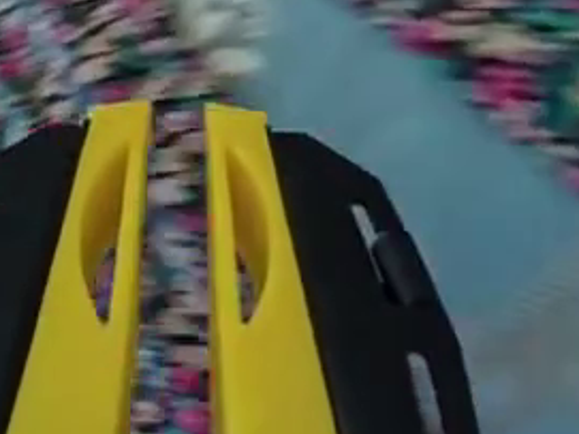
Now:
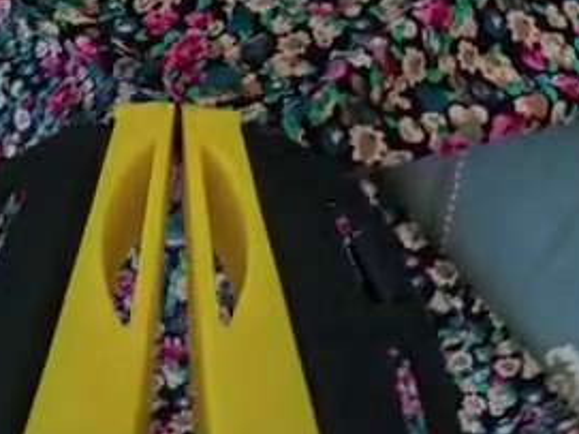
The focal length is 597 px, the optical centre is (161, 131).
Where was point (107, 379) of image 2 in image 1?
moved
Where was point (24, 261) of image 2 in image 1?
on the gripper
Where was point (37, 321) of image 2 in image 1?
on the gripper
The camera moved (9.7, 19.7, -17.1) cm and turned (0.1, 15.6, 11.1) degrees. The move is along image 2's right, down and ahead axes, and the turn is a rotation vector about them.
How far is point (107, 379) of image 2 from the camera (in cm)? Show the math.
Match in image 1: it moved, so can't triangulate
Depth by eye: about 7.0 cm
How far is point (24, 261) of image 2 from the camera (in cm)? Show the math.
Match in image 1: it moves with the camera, so can't triangulate
Depth by eye: about 8.4 cm
